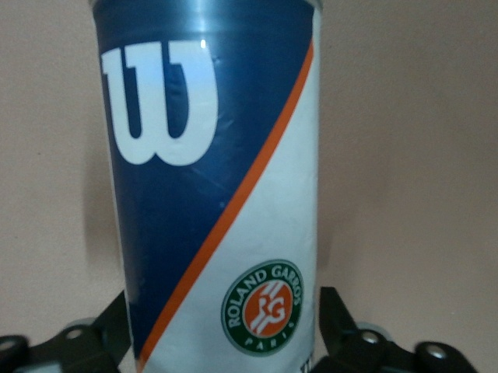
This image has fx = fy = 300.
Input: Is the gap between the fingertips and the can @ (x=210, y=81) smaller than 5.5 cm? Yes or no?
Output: No
